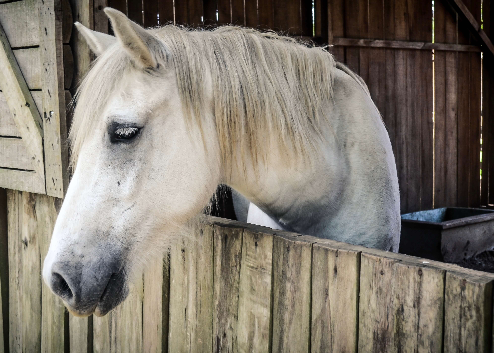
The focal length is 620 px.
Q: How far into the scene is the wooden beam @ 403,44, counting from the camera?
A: 3.75 m
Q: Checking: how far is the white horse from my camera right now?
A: 1.38 m
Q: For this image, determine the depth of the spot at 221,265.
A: 1.45 m
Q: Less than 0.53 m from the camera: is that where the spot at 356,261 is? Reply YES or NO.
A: NO
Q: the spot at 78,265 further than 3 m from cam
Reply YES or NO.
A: NO
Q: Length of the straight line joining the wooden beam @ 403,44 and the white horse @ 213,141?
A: 2.68 m
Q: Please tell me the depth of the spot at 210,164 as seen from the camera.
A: 1.38 m
